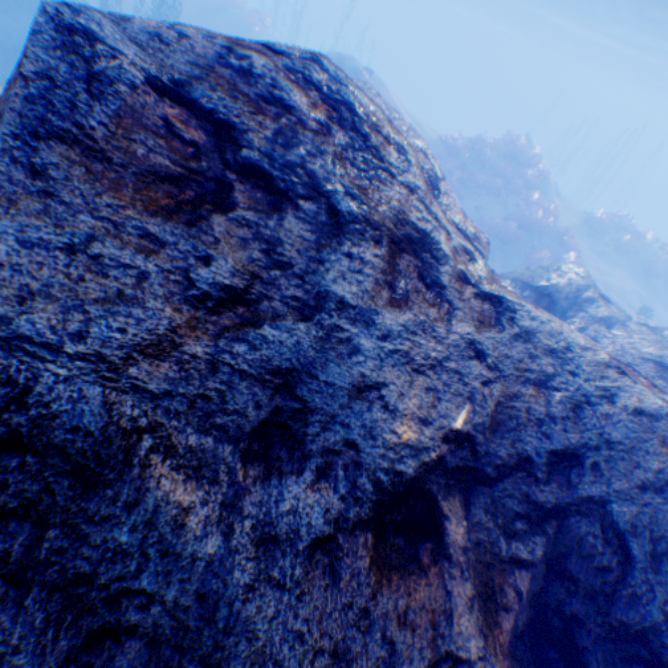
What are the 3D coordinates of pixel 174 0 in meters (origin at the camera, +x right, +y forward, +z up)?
(-7.11, 19.76, 14.80)

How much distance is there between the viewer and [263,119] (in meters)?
2.99

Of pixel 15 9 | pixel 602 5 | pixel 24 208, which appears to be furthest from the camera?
pixel 602 5

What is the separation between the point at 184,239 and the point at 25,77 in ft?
3.60

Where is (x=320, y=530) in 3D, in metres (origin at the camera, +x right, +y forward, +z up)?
(-0.08, 2.33, -1.11)

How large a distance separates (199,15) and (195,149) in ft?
108

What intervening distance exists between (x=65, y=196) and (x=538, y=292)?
8.87m

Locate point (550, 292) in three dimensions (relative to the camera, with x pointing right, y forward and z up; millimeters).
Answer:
(4602, 9032, 860)

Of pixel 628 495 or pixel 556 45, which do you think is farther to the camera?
pixel 556 45

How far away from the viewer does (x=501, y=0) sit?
4369cm

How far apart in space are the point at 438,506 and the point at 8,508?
94.8 inches

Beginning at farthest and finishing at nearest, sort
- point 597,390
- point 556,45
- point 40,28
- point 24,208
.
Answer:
point 556,45, point 597,390, point 40,28, point 24,208

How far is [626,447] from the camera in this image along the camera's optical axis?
3.71 metres

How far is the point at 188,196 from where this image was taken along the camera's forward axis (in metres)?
2.56

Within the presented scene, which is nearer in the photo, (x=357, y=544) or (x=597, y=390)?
(x=357, y=544)

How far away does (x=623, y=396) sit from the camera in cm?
395

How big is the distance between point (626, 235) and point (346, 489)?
91.9 ft

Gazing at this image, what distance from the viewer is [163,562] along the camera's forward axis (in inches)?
77.7

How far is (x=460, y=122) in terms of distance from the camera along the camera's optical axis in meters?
73.5

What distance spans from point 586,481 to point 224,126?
154 inches

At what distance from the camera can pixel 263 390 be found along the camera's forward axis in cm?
240

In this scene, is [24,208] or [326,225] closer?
[24,208]

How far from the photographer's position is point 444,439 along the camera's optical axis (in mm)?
2948
